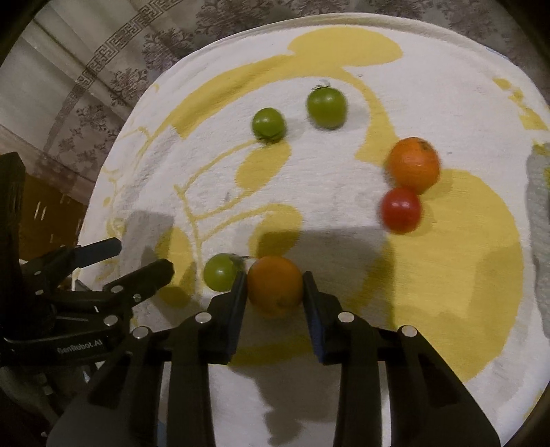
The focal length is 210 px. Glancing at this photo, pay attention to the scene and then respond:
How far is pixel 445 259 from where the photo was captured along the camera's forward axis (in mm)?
106

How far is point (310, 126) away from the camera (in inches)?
6.62

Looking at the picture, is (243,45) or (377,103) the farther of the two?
(243,45)

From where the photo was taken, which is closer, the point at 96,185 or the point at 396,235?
the point at 396,235

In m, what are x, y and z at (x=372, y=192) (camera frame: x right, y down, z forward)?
(0.070, -0.023, 0.137)

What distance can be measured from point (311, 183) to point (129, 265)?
214 mm

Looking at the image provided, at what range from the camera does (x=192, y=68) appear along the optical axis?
0.276m

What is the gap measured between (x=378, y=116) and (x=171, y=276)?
0.680ft

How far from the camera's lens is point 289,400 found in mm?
115

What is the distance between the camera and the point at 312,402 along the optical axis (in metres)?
0.110

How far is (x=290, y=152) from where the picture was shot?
0.168 metres

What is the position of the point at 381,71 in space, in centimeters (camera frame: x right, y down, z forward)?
(11.4, -16.2, 15.6)

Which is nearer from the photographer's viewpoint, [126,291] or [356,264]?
[126,291]

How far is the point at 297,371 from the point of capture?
0.121 meters

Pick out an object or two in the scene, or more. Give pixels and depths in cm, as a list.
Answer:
- orange [275,284]: 10.7 cm
- red tomato [400,210]: 10.8 cm
- white-and-yellow towel [344,241]: 13.6 cm
- green tomato [221,272]: 13.8 cm

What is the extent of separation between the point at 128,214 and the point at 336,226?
0.243 metres

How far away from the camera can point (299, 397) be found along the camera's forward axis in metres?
0.114

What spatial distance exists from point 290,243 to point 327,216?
0.032 m
